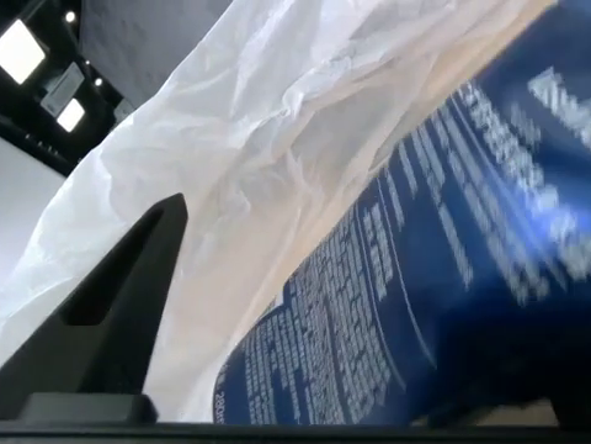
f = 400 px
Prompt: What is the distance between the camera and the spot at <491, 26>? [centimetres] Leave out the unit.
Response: 17.7

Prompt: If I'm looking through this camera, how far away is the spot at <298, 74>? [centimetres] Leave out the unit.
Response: 17.7

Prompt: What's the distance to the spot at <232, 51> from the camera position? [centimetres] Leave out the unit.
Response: 17.1

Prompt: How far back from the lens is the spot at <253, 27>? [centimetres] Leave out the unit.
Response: 17.1

